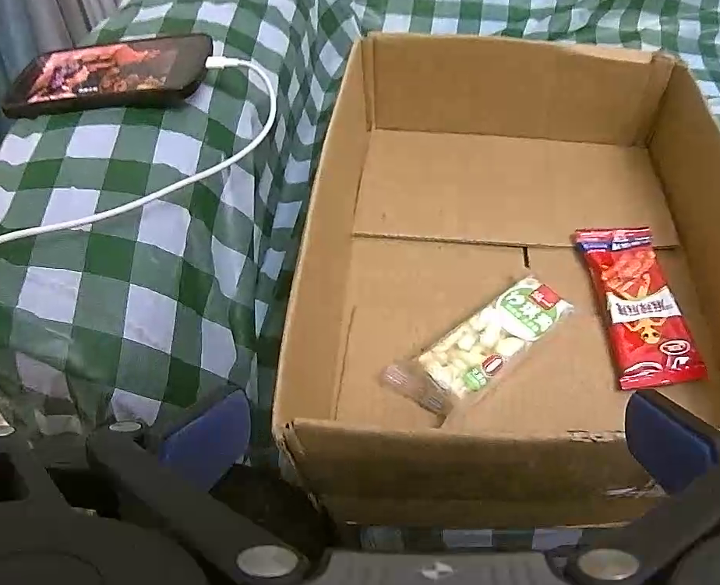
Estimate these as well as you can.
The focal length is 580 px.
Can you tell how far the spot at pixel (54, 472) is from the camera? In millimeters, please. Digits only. 87
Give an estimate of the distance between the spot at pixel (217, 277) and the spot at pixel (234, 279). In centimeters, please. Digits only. 2.0
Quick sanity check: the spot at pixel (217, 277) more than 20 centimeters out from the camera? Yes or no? yes
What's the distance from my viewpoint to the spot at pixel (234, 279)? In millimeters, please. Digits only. 377
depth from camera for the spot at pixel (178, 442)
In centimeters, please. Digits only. 10.8
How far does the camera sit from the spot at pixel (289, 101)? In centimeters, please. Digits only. 50.5
